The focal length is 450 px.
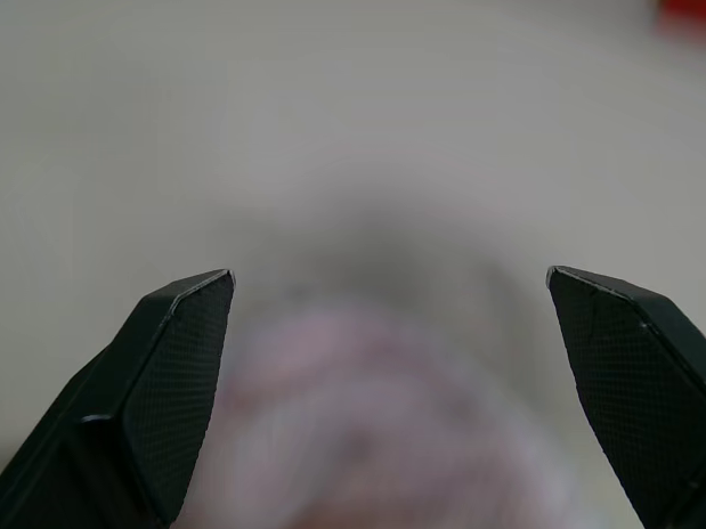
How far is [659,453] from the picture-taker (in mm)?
65

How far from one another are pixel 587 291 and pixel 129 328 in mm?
80

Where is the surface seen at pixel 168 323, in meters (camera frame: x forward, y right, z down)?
(0.068, -0.028, 0.009)

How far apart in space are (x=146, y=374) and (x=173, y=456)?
0.02m

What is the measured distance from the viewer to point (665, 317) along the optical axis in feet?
0.23

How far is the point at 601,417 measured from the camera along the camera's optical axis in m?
0.08

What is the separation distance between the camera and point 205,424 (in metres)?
0.08

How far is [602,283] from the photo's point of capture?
83 millimetres

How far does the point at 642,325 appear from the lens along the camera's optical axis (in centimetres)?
6.9

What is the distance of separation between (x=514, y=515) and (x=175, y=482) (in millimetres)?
68

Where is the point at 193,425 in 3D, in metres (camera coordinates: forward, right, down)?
(0.075, -0.027, 0.027)

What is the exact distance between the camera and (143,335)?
65 millimetres

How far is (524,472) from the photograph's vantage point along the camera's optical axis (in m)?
0.10

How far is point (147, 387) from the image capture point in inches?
2.41

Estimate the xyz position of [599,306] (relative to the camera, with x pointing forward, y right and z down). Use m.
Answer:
(0.081, 0.044, 0.007)

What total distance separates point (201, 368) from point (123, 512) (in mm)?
25
